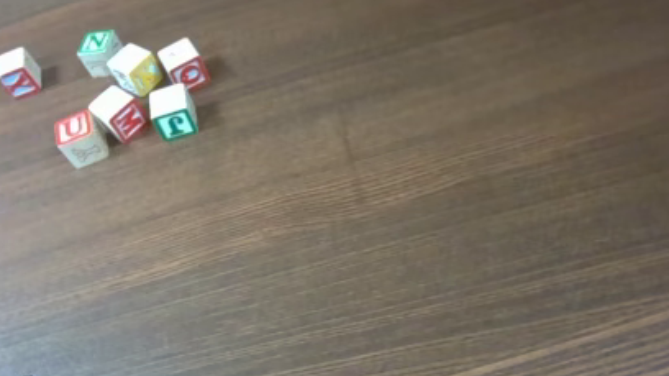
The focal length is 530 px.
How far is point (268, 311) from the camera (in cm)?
34.2
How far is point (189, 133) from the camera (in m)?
0.44
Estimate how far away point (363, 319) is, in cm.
32.6
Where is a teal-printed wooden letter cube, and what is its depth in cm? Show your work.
Location: (174, 114)
Edge pixels: (165, 87), (181, 137)
Size in pixels = √((181 - 165)² + (137 - 87)²) = 52 px
True size ≈ 4.1 cm
Distance = focal length · true size / size in pixels = 530 · 4.1 / 52 = 41.8 cm
